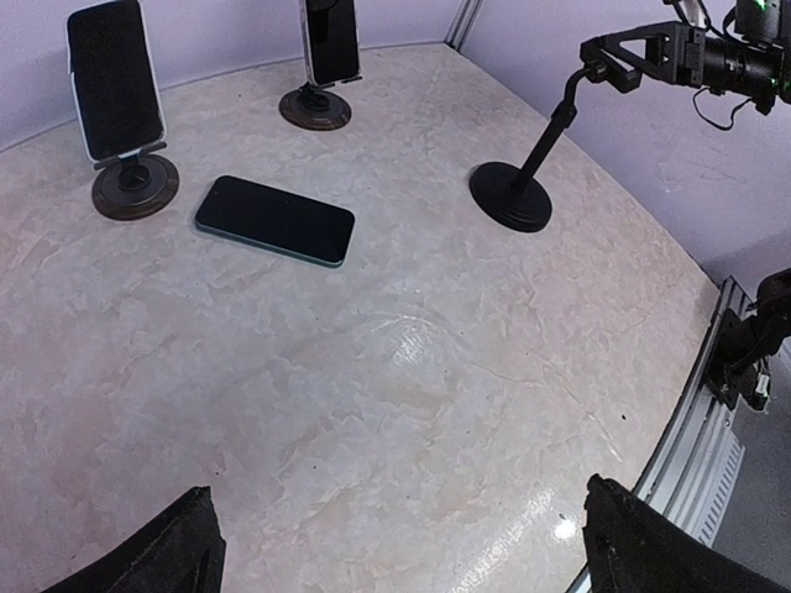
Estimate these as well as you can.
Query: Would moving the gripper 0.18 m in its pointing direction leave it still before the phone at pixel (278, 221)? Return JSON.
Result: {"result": true}
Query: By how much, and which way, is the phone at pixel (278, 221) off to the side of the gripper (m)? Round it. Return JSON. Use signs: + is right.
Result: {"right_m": -0.11}
